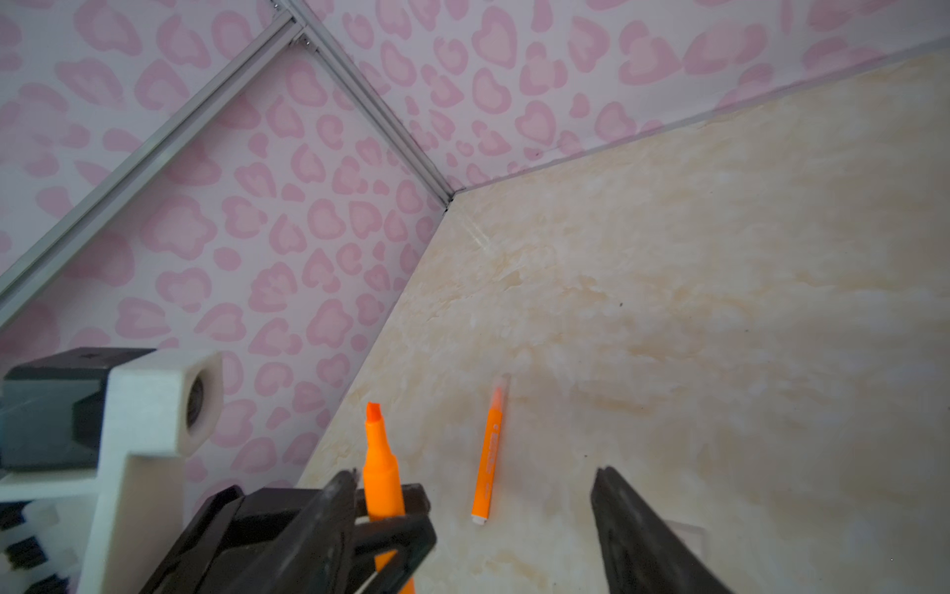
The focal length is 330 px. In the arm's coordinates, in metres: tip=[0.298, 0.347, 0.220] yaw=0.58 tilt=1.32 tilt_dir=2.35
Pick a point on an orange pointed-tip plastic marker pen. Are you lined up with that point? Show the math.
Orange pointed-tip plastic marker pen: at (381, 469)
Spot straight below the gripper: (669, 576)
Error right in the picture ≈ -0.055 m
Error up in the picture ≈ 0.019 m
Picture right, in the arm's axes = (cos(yaw), sin(yaw)) = (cos(0.58), sin(0.58)) = (0.836, 0.548)
Picture up, in the arm's axes = (-sin(yaw), cos(yaw)) = (-0.548, 0.836)
Move = error right × picture right + error up × picture up = -0.055 × (0.836, 0.548) + 0.019 × (-0.548, 0.836) = (-0.056, -0.014) m
Goal = tip + move = (0.298, 0.347) + (-0.056, -0.014) = (0.242, 0.333) m
Distance to move = √((-0.056)² + (-0.014)²) = 0.058 m
Lined up (within 0.02 m)? 0.058 ≥ 0.02, so no
